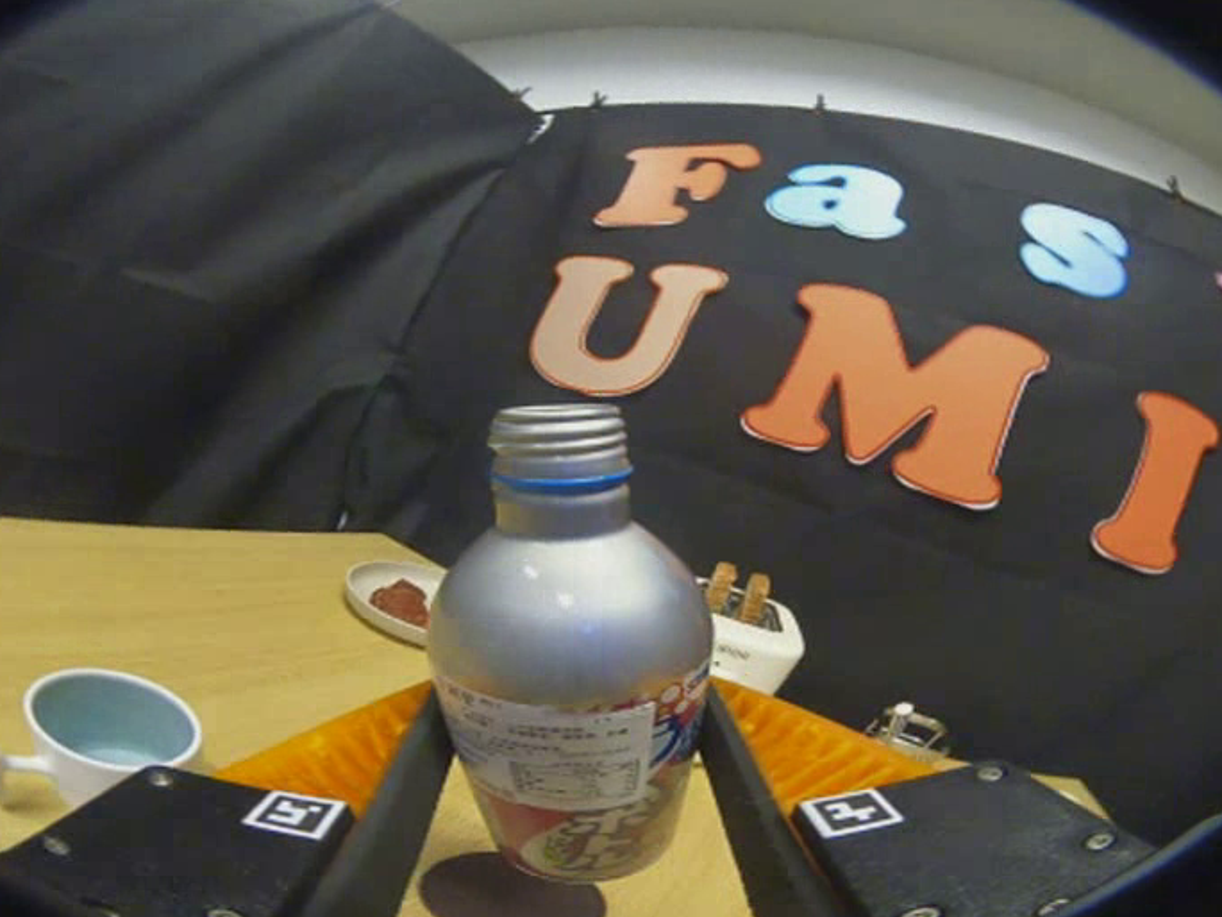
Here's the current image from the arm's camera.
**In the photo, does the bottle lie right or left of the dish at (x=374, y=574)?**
Right

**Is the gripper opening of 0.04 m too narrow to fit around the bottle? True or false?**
True

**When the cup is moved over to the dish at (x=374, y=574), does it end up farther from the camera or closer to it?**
Farther

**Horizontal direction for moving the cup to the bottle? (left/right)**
Right

